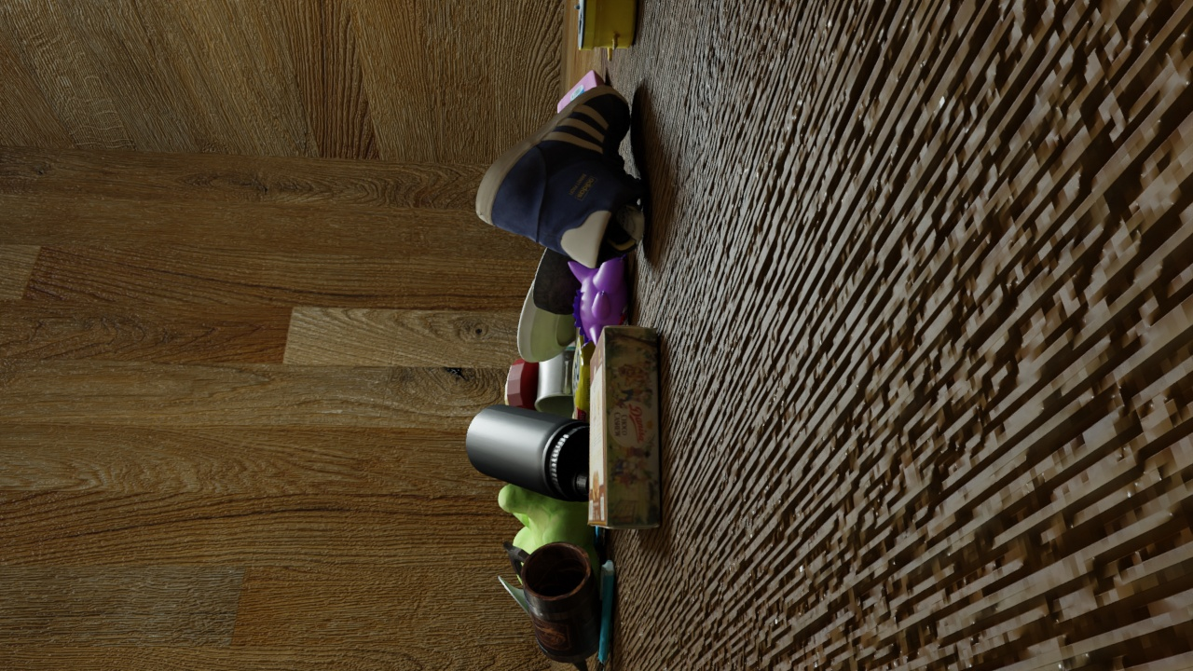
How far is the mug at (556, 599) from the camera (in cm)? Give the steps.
Edge pixels: (555, 542), (556, 661)
Real size parallel to the image plane ~ 12.8 cm
Size in the image = sqrt((556 - 555)**2 + (661 - 542)**2) = 119 px
Focal length ~ 860 px
Distance = focal length * real size / size in the image = 860 * 12.8 / 119 = 92.5 cm
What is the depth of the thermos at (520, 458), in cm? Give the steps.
Edge pixels: (465, 437), (588, 464)
Real size parallel to the image plane ~ 13.7 cm
Size in the image = sqrt((588 - 465)**2 + (464 - 437)**2) = 126 px
Distance = focal length * real size / size in the image = 860 * 13.7 / 126 = 93.5 cm
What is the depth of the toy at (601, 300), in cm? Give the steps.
Edge pixels: (594, 268), (594, 344)
Real size parallel to the image plane ~ 7.2 cm
Size in the image = 344 - 268 = 76 px
Distance = focal length * real size / size in the image = 860 * 7.2 / 76 = 81.5 cm
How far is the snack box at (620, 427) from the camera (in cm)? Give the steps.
Edge pixels: (624, 326), (624, 529)
Real size parallel to the image plane ~ 16.0 cm
Size in the image = 529 - 326 = 203 px
Distance = focal length * real size / size in the image = 860 * 16.0 / 203 = 67.8 cm
